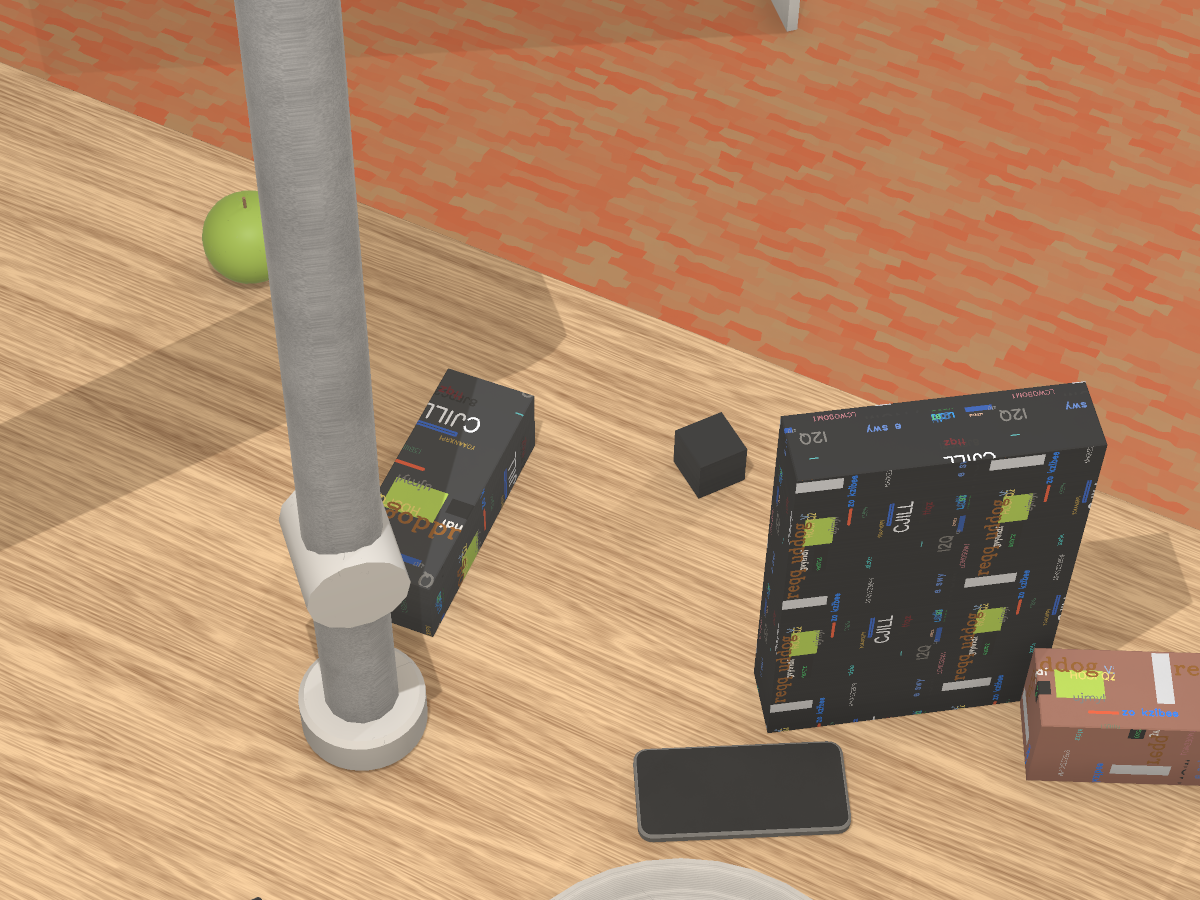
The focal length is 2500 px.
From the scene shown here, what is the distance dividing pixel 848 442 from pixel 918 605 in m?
0.16

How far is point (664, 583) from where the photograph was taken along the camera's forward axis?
1.77 m

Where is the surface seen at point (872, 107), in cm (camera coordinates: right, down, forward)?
(34.0, -42.7, 311.9)

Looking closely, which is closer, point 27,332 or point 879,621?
point 879,621

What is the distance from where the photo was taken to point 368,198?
9.896 ft

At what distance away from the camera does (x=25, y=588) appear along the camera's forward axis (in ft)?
5.79

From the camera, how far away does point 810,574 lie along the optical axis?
5.089 ft

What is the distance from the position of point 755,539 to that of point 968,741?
21.7cm

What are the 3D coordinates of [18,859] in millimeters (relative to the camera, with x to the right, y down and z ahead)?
(-379, 267, 1633)

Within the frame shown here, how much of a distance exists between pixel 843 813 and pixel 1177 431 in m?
1.28

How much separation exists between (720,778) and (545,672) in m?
0.15

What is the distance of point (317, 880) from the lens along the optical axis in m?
1.62

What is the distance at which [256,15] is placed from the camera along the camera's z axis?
3.839ft

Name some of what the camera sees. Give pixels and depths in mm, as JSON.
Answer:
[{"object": "box", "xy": [453, 487], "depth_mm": 1747}]

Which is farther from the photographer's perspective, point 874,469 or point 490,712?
point 490,712

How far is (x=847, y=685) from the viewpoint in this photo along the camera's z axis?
5.453ft

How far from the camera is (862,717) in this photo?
1.70m

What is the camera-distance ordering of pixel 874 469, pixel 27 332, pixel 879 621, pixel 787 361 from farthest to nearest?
pixel 787 361 > pixel 27 332 > pixel 879 621 > pixel 874 469
